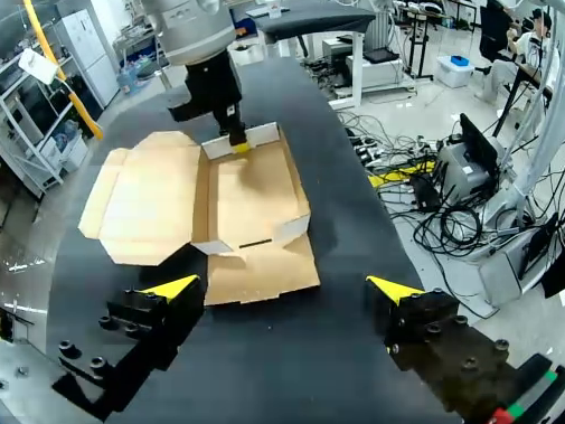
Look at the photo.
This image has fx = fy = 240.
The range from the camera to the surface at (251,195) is 35 centimeters.
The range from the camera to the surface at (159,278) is 30 centimeters.
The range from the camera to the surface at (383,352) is 21 centimeters.
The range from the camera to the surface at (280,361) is 22 centimeters.
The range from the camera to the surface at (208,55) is 22 centimeters.
